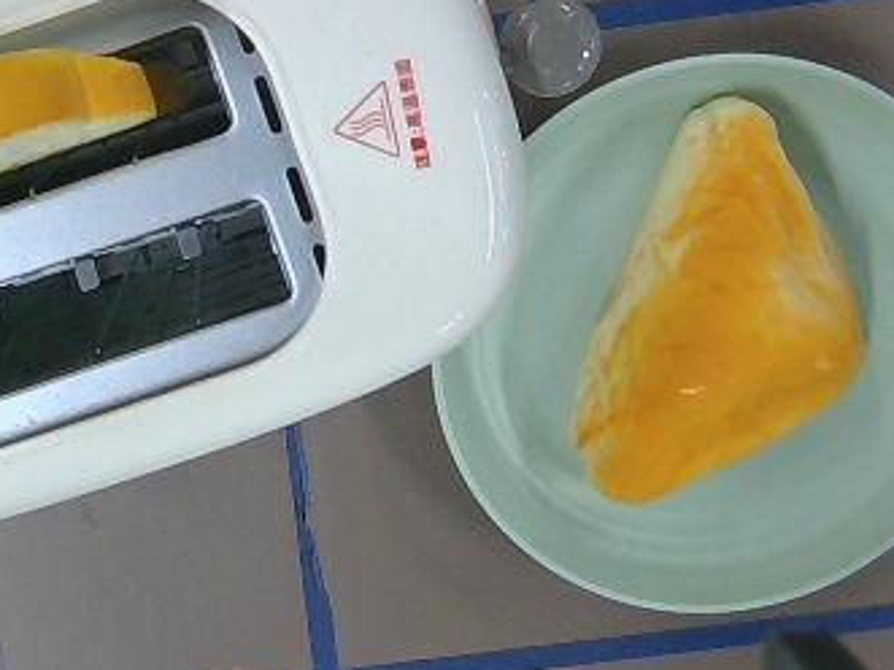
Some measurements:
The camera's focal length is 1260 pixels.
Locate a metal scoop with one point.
I don't see the metal scoop anywhere in the frame.

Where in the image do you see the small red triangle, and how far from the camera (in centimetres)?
(368, 117), 28 centimetres

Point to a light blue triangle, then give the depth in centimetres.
This photo doesn't show any light blue triangle.

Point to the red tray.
I'd need a view that shows the red tray, and this one doesn't.

